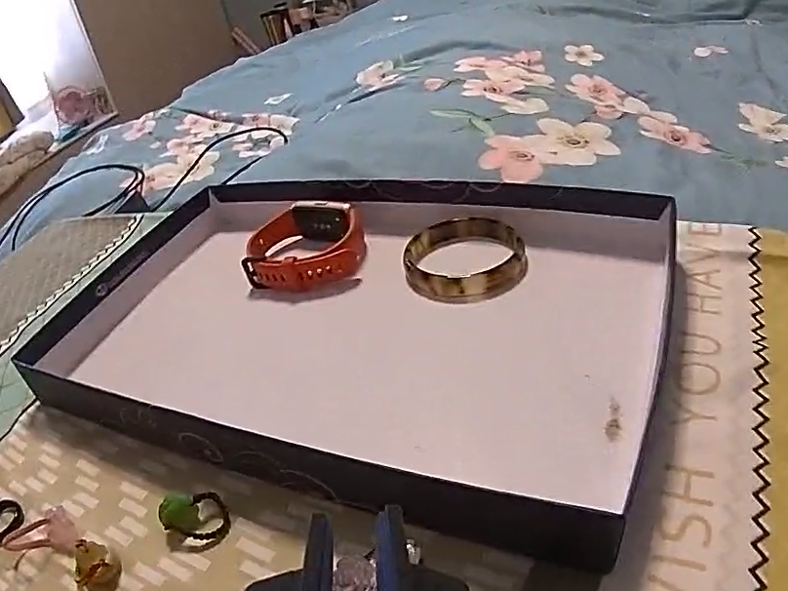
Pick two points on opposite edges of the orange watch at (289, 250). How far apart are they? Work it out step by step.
Real size ≈ 6.7 cm
Opposite edges: (242, 265), (363, 228)
Size in the image = sqrt((363 - 242)^2 + (265 - 228)^2) = 127 px
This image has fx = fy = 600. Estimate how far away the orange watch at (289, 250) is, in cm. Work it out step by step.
Distance from the camera = focal length * real size / size in the image = 600 * 6.7 / 127 = 31.7 cm
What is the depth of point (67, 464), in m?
0.261
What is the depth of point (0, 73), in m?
2.016
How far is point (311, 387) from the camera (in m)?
0.257
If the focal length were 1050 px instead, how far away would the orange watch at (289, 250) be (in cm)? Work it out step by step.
Distance from the camera = focal length * real size / size in the image = 1050 * 6.7 / 127 = 55.4 cm
